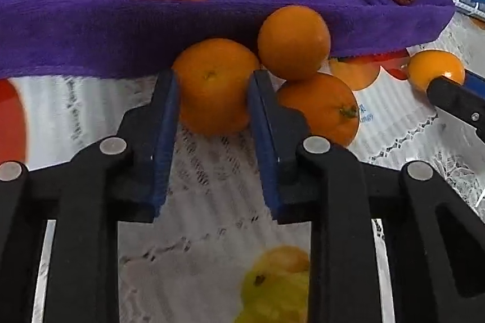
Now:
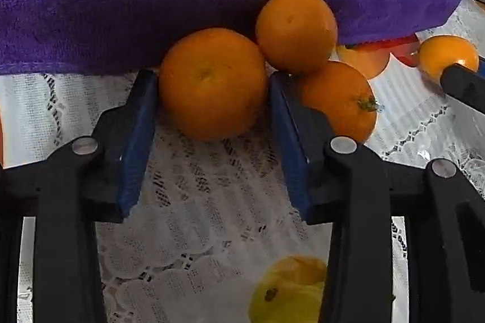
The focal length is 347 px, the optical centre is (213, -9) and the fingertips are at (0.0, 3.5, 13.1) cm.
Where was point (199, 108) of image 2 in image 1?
[202, 109]
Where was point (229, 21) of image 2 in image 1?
[232, 34]
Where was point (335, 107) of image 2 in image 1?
[318, 113]
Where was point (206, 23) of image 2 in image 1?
[210, 35]
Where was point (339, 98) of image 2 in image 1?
[322, 105]
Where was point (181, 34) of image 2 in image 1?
[188, 44]
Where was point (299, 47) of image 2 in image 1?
[294, 58]
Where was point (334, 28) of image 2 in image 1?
[328, 42]
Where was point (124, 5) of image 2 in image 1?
[138, 19]
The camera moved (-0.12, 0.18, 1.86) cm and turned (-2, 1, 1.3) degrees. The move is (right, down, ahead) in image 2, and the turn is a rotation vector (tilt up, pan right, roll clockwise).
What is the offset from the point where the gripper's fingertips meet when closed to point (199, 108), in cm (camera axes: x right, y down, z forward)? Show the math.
Match in image 1: (202, 109)
Lens distortion: small
With the camera's turn undone = (202, 109) rotated by (2, -1, -1.3) degrees = (199, 96)
Disparity in y = 96 - 108 = -12 px
Pixels from centre = 96 - (-9) = 105 px
Depth = (focal length * move down - pixels from centre * move ahead) / disparity = (347 * 0.18 - 105 * 1.86) / (-12) = (62.46 - 195.3) / (-12) = -132.84 / (-12) = 11.1 cm
Right of the camera ≈ -0.5 cm
Down from the camera ≈ 3.9 cm
From the fingertips = (right, down, depth) - fingertips = (-0.5, 3.9, 11.1) - (0.0, 3.5, 13.1) = (-0.5, 0.4, -2.0) cm
Would closing now pinch that exact spot? yes
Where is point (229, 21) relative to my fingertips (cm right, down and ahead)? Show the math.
Match in image 1: (232, 34)
Lens distortion: small
With the camera's turn undone = (232, 34) rotated by (2, -1, -1.3) degrees = (227, 21)
Disparity in x = 227 - 229 = -2 px, too small to triangulate
Estimated depth ≈ 13.2 cm
Right of the camera = (x - centre x) * depth / focal length = (229 - 213) * 13.2 / 347 = 0.6 cm
Down from the camera = (y - centre y) * depth / focal length = (21 - (-9)) * 13.2 / 347 = 1.1 cm
From the fingertips = (right, down, depth) - fingertips = (0.6, 1.1, 13.2) - (0.0, 3.5, 13.1) = (0.6, -2.4, 0.1) cm
Would closing now pinch that exact spot? no
